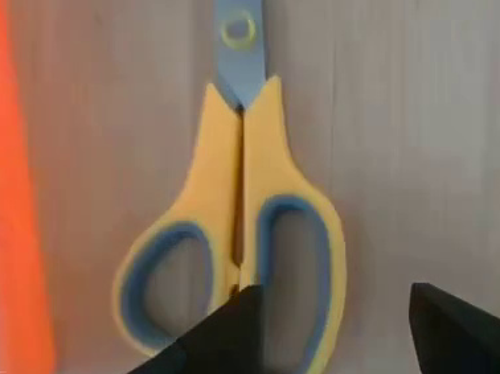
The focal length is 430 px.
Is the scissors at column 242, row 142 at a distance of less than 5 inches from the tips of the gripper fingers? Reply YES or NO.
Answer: YES.
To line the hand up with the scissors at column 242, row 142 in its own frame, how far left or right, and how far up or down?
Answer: Left by 1.1 inches, up by 1.4 inches.
